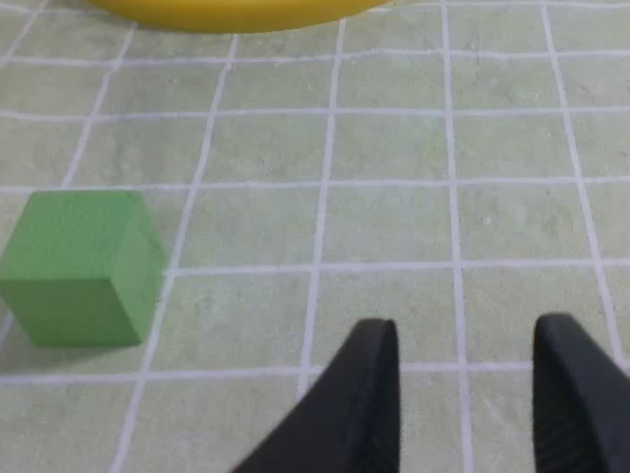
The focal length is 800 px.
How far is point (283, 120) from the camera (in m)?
0.33
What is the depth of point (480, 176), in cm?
30.6
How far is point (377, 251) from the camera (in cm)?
27.9
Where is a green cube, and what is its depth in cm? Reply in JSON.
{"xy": [78, 276], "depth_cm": 22.8}
